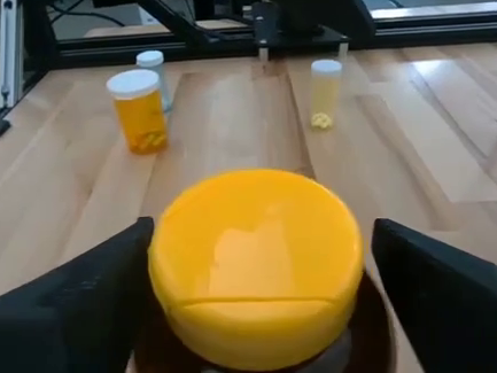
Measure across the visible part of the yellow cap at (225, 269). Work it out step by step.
Actual span ≈ 4.4 cm
Endpoints: (148, 269), (363, 269)
Apparent span = 363 − 148 = 215 px
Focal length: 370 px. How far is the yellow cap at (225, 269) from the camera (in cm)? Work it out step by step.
Depth = focal length × actual span ÷ apparent span = 370 × 4.4 ÷ 215 = 7.6 cm
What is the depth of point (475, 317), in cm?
6.7
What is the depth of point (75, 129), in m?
0.39
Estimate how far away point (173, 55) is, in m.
0.52
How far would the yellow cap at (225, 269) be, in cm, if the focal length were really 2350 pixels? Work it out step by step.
Depth = focal length × actual span ÷ apparent span = 2350 × 4.4 ÷ 215 = 48.1 cm
